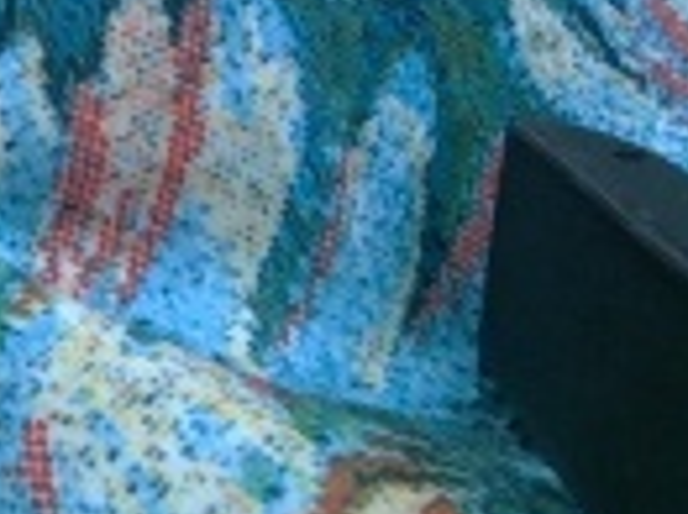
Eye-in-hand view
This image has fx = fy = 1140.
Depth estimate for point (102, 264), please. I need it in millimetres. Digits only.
90
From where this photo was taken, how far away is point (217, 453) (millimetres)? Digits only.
81
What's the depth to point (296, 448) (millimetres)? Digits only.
84
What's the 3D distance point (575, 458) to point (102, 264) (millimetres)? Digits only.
37
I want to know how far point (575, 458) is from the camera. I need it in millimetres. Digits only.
91
